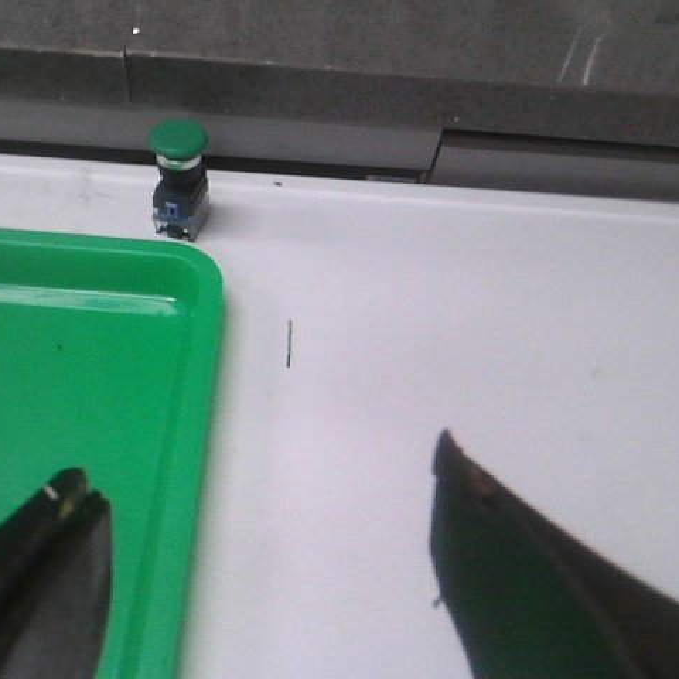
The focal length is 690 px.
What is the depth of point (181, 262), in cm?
43.0
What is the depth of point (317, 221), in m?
0.50
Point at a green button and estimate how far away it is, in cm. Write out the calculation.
Position in the image: (178, 137)
Opposite edges: (147, 140), (207, 140)
Apparent size = 207 − 147 = 60 px
Physical size ≈ 3.7 cm
Distance from the camera = focal length × physical size ÷ apparent size = 690 × 3.7 ÷ 60 = 42.5 cm
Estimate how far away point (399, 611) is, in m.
0.33
